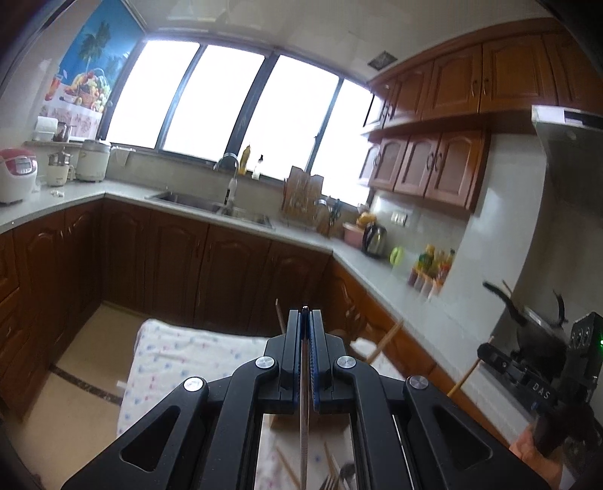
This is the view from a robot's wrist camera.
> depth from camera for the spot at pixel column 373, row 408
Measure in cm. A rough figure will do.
Around 6cm.
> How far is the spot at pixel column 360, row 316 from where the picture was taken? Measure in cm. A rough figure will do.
Close to 96cm.
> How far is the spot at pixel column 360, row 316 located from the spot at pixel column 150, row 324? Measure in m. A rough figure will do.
approx 0.80m
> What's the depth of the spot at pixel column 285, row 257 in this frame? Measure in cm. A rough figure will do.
Close to 132cm.
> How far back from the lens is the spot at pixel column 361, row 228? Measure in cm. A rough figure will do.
Around 174cm.
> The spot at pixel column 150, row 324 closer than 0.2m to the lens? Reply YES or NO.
NO.
